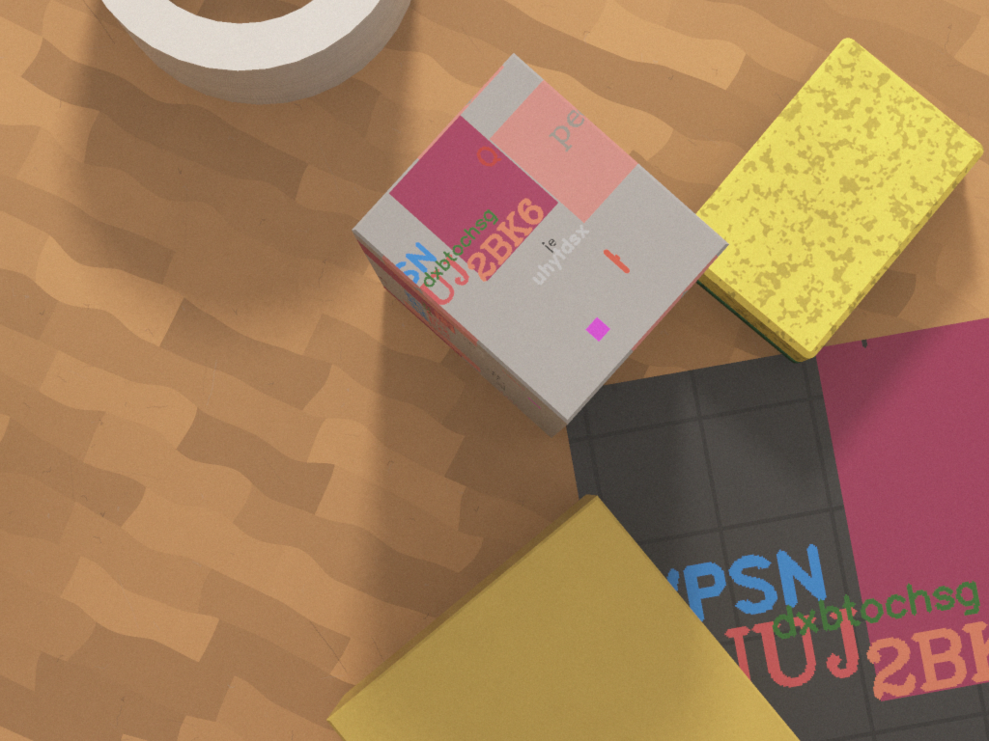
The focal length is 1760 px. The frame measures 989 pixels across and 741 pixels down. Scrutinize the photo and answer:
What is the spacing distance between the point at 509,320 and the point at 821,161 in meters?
0.157

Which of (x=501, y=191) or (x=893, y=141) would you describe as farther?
(x=893, y=141)

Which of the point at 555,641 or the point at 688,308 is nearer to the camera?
the point at 555,641

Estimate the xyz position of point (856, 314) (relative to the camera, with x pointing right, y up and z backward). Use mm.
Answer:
(119, 19, -578)

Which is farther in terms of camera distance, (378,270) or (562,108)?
(378,270)

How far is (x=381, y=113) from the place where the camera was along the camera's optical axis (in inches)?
22.93

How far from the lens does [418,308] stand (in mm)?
520

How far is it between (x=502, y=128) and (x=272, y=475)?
0.176m

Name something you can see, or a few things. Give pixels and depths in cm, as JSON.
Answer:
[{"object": "sponge", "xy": [830, 200], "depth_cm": 55.3}]

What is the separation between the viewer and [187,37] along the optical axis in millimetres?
535

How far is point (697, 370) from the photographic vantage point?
1.891 ft

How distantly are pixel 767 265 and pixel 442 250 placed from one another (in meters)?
0.145

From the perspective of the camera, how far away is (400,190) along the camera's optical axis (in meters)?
0.447

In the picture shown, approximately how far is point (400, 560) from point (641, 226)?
0.174 m

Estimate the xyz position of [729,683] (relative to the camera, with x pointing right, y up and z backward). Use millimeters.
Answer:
(68, -91, -507)

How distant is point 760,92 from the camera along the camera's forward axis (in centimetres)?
58.3

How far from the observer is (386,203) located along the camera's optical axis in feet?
1.465

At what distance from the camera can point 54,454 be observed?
1.887 feet
